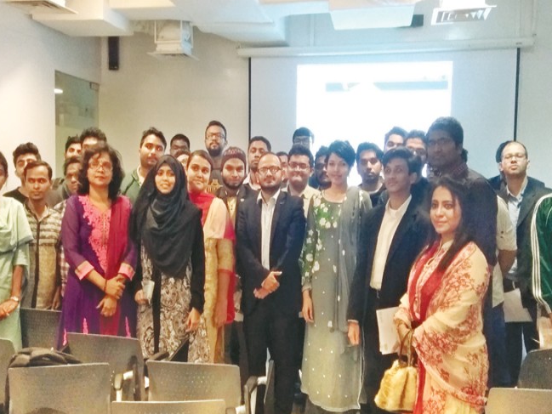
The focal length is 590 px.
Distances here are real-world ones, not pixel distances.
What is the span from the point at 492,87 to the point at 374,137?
4.07 feet

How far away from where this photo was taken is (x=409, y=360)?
255cm

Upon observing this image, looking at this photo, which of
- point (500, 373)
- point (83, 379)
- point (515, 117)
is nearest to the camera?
point (83, 379)

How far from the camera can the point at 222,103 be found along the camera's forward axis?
668cm

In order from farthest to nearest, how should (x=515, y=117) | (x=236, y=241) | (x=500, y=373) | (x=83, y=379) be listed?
(x=515, y=117)
(x=236, y=241)
(x=500, y=373)
(x=83, y=379)

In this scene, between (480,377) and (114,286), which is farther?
(114,286)

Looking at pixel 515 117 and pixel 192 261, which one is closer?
pixel 192 261

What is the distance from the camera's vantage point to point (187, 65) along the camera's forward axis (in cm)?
671

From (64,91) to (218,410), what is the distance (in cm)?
502

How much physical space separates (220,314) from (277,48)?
3871mm

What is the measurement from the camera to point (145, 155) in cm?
369

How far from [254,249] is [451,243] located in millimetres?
1226

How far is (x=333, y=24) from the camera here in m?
5.54

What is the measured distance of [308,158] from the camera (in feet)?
12.7

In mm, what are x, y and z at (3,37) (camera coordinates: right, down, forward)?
(-2376, -1479, 4997)

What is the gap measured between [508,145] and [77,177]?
9.14 ft

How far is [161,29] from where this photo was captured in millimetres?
5846

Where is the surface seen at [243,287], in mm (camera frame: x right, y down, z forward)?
(-187, 465, 3360)

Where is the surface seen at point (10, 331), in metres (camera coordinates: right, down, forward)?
(-1.46, 0.68, 3.13)

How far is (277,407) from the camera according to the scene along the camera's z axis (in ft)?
11.1

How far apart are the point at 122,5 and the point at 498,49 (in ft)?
12.1

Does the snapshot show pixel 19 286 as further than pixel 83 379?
Yes

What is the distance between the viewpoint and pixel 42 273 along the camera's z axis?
3314mm
